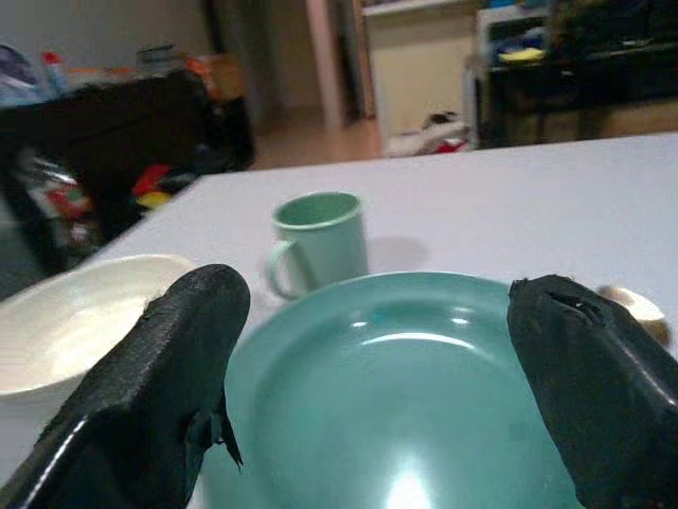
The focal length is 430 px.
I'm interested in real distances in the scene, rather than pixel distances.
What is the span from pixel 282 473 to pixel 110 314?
0.21 meters

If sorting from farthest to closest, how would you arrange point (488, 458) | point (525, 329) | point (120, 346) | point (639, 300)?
1. point (639, 300)
2. point (488, 458)
3. point (525, 329)
4. point (120, 346)

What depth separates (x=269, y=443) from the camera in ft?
0.77

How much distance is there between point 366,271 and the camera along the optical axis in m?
0.38

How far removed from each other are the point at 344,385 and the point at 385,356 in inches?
1.33

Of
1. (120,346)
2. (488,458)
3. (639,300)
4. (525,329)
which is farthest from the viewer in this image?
(639,300)

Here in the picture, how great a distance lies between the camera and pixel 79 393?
60mm

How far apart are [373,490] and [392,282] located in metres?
0.15

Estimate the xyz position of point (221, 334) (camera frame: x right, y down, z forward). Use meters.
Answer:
(-0.024, 0.016, 0.085)

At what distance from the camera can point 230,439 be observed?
111 millimetres

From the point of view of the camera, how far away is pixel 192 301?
0.08 metres

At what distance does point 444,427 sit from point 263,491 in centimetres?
10.0

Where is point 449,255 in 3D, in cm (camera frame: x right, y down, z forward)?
(10.3, 0.1, 42.7)

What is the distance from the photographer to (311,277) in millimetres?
349

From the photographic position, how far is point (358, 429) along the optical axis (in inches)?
9.68

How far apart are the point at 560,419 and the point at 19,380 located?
0.34 meters

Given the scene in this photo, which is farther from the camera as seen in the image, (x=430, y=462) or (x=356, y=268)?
(x=356, y=268)

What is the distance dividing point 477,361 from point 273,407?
0.418 feet

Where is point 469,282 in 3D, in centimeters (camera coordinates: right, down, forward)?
(8.9, 2.0, 30.9)

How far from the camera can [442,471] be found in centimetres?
21.6

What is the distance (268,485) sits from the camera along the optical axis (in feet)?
0.70

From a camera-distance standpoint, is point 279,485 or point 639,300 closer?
point 279,485
